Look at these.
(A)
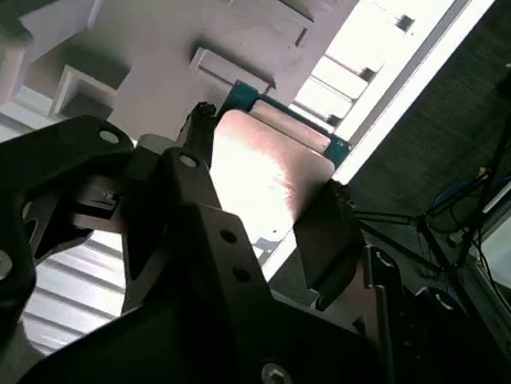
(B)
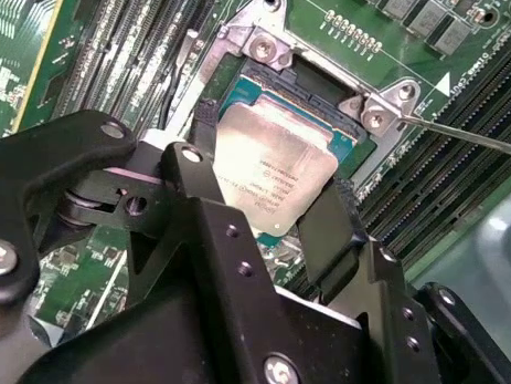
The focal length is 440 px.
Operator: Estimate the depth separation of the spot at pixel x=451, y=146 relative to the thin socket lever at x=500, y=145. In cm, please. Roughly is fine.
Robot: 5
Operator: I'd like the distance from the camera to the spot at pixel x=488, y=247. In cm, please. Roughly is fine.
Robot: 18
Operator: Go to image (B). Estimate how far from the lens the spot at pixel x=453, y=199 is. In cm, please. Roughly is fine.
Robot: 18
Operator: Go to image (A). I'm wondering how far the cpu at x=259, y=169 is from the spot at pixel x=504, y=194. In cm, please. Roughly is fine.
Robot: 111
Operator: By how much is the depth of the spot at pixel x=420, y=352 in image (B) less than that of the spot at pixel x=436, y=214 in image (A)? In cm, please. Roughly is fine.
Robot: 116
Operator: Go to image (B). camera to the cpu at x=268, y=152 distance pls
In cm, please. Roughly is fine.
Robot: 14
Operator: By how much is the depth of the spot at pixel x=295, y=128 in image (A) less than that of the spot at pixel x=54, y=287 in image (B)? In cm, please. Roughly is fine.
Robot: 7
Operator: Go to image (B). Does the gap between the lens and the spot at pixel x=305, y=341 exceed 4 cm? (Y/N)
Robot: Y
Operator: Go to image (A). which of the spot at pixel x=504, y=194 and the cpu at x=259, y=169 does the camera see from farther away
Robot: spot at pixel x=504, y=194
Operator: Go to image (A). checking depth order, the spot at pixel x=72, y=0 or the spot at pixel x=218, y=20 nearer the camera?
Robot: spot at pixel x=72, y=0
